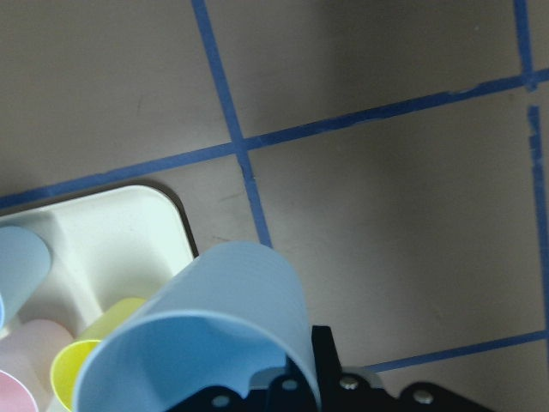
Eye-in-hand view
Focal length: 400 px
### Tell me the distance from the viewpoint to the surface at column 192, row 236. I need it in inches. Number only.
13.9

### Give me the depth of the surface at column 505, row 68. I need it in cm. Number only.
31.4

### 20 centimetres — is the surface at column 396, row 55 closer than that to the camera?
No

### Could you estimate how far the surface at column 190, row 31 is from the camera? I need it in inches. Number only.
12.1

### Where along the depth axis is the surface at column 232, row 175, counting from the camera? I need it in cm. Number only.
33.9

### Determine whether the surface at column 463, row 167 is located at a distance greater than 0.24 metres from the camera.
Yes

